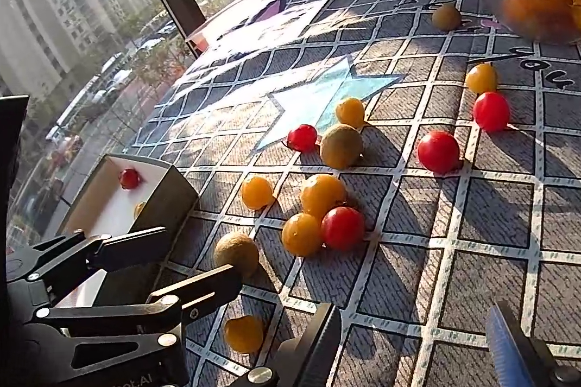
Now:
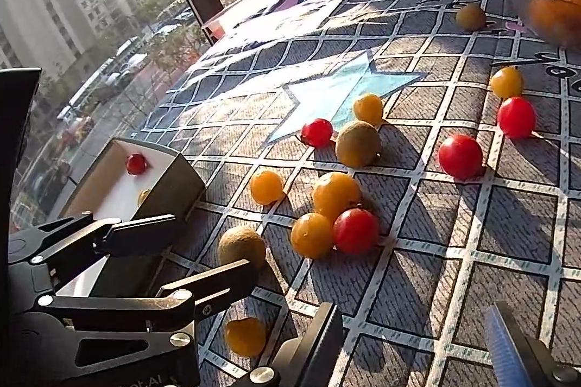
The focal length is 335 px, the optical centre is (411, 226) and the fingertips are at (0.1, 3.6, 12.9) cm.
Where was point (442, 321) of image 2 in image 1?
[428, 307]
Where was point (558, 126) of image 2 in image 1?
[533, 117]
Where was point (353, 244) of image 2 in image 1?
[340, 241]
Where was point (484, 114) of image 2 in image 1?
[460, 110]
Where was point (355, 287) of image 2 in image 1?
[344, 281]
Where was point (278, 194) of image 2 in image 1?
[268, 199]
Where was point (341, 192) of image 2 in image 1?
[327, 193]
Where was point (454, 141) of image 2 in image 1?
[432, 137]
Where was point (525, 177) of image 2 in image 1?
[501, 167]
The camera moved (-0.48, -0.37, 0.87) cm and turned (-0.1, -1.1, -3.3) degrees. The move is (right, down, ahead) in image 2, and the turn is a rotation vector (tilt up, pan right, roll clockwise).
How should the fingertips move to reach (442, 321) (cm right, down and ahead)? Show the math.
In image 1: (428, 307)
Lens distortion: small
Without the rotation = (428, 307) rotated by (0.1, 1.1, 3.3) degrees = (430, 307)
Parallax in y = 307 - 321 = -14 px
Pixels from centre = 307 - 226 = 81 px
Depth = (focal length * move down - pixels from centre * move ahead) / parallax = (335 * (-0.37) - 81 * 0.87) / (-14) = (-123.95 - 70.47) / (-14) = -194.42 / (-14) = 13.9 cm
Right of the camera ≈ 1.3 cm
Down from the camera ≈ 4.1 cm
Offset = (right, down, depth) - fingertips = (1.3, 4.1, 13.9) - (0.1, 3.6, 12.9) = (1.2, 0.5, 1.0) cm
Is that point where the fingertips would close? maybe
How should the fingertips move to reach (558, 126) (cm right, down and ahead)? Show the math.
In image 1: (533, 117)
Lens distortion: too large to triangulate
Depth by eye ≈ 18.2 cm
Right of the camera ≈ 8.9 cm
Down from the camera ≈ -6.0 cm
Offset = (right, down, depth) - fingertips = (8.9, -6.0, 18.2) - (0.1, 3.6, 12.9) = (8.8, -9.6, 5.3) cm
Is that point where the fingertips would close? no
